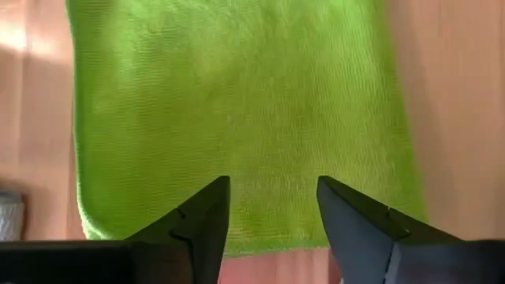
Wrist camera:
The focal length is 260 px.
For the green cloth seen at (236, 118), what's the left/right correction for the gripper?

2.1 cm left or so.

Along the direction of approach, how far does the green cloth lie ahead of the tips?

5.4 cm in the pointing direction.

The green cloth relative to the end effector axis, up/down, as seen from the wrist camera?

1.7 cm up relative to the gripper axis.

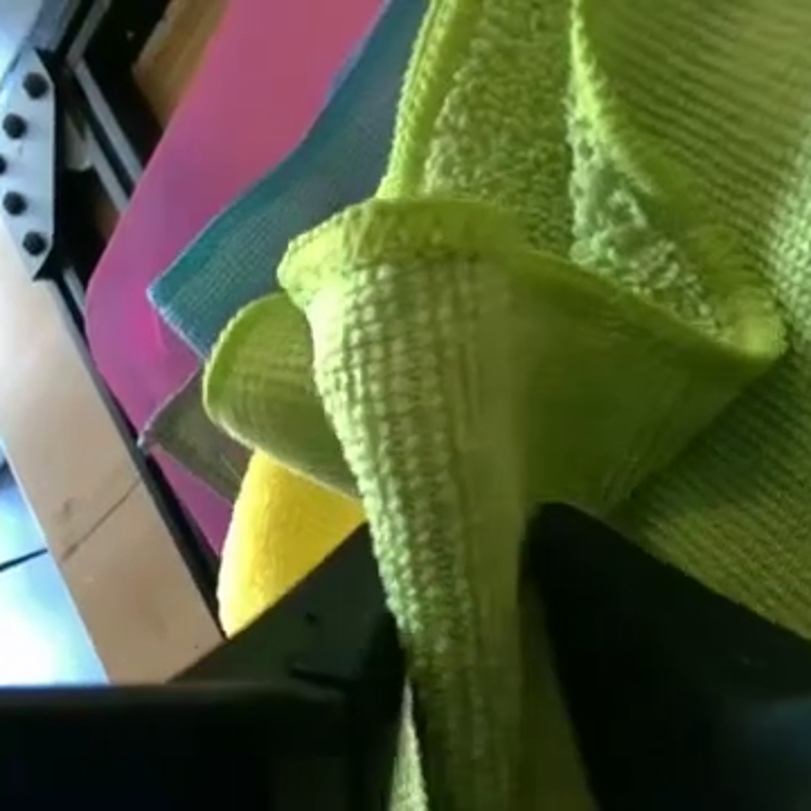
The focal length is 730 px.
For the light blue towel seen at (284, 208), what's the left/right correction for the gripper?

4.3 cm left or so.

Along the direction of approach, how far does the light blue towel seen at (284, 208) lie ahead of the tips?

8.3 cm in the pointing direction.

The light blue towel seen at (284, 208) relative to the end effector axis, up/down, as seen from the wrist camera?

4.2 cm up relative to the gripper axis.

